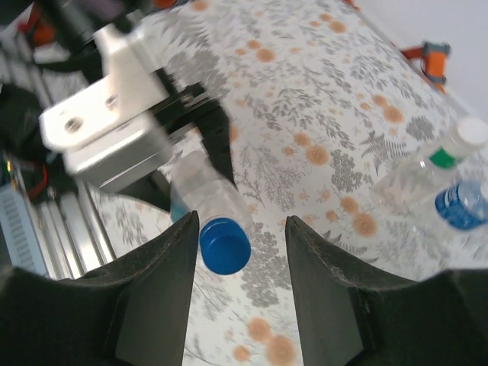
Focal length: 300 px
> If the blue cap at [224, 242] is ranked as less distant from the camera than the bottle at [425, 171], is that ranking correct or wrong?
correct
> Counting pixel columns from the left edge, does the bottle at [425, 171] sit in a lower-numbered column than the blue cap at [224, 242]?
no
> If a zoomed-in crop is centered on the bottle at [425, 171] and I want it on the blue cap at [224, 242] instead, which way do I slide the crop, left or right?
left
